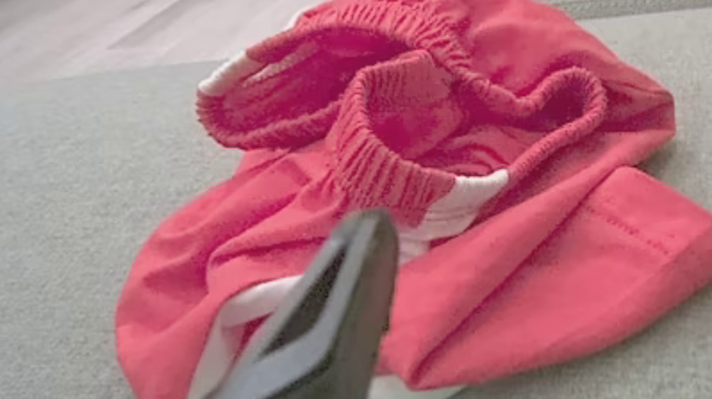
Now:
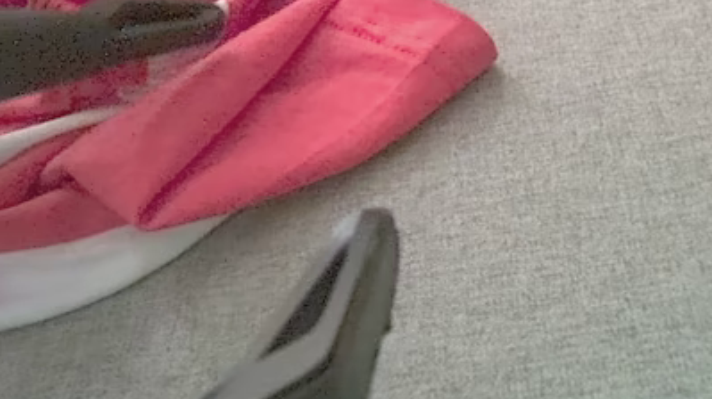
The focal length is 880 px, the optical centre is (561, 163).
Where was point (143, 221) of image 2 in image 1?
[412, 380]
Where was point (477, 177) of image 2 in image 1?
out of view
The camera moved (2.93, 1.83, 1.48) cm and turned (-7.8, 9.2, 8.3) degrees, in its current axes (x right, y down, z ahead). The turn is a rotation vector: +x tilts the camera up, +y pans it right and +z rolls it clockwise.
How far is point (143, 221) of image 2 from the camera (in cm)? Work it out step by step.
Match in image 1: (412, 380)
Lens distortion: small
With the camera's turn undone = (412, 380) rotated by (7.8, -9.2, -8.3) degrees = (293, 292)
Parallax in x = 293 - 143 = 150 px
Pixels from centre = 293 - 561 = -268 px
Depth = (focal length * move right - pixels from centre * move ahead) / parallax = (880 * 2.93 - (-268) * 1.48) / 150 = (2578.4 - (-396.64)) / 150 = 2975.04 / 150 = 19.8 cm
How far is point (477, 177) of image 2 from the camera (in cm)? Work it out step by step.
Match in image 1: out of view, so can't triangulate
Estimated depth ≈ 22.3 cm
